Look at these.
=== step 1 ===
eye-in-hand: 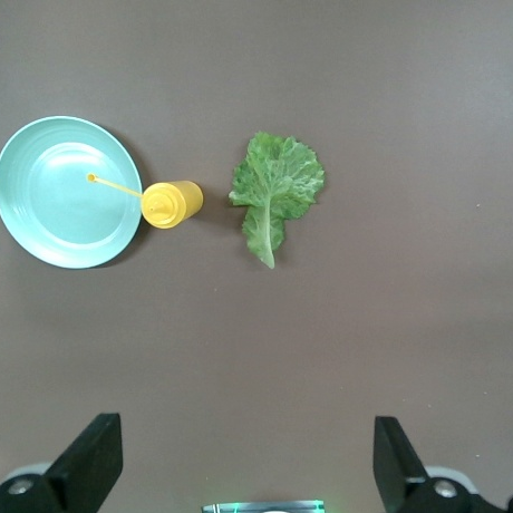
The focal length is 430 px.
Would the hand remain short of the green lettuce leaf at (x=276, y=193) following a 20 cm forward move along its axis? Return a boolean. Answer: true
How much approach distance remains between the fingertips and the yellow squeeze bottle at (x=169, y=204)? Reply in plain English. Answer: I'd say 29.3 cm.
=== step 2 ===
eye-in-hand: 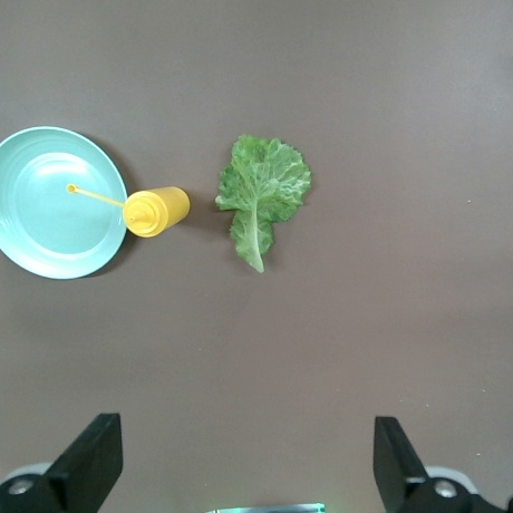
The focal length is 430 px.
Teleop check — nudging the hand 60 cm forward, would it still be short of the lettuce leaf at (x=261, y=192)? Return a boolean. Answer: false
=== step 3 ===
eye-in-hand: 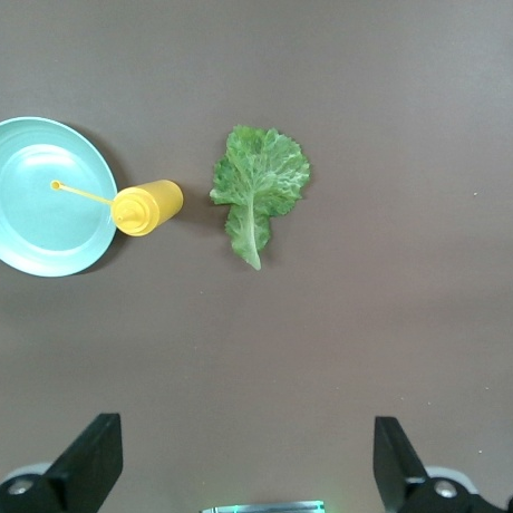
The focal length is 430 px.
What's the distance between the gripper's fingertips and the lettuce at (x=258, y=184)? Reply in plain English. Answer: Looks like 40.5 cm.
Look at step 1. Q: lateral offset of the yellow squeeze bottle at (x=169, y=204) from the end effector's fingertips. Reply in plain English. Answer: Just about 10.0 cm left.
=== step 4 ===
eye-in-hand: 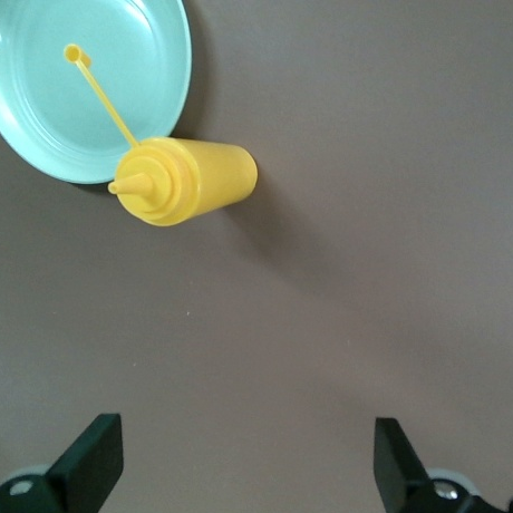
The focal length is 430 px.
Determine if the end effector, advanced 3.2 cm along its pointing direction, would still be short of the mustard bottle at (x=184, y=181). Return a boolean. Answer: true
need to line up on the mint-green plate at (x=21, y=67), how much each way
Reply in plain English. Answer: Shift 21.4 cm left and 21.1 cm up.
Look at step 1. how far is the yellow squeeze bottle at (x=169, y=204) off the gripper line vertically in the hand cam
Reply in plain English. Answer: Move 9.3 cm up.
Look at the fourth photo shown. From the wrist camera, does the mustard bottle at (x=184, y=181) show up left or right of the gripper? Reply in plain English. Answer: Left, I think.
